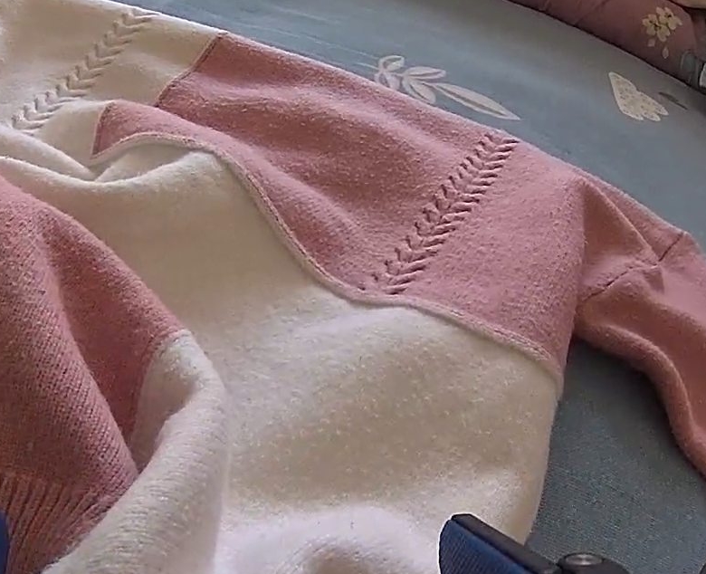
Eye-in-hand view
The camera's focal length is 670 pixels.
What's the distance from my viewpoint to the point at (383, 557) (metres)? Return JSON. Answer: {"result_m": 0.163}
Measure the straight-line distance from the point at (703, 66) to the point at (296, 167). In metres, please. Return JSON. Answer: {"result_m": 0.659}
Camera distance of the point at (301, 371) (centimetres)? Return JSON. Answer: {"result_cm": 23.0}
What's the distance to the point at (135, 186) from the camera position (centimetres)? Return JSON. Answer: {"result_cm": 24.7}
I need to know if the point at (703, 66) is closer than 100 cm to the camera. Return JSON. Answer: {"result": true}
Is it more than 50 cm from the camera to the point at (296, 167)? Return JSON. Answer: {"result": false}
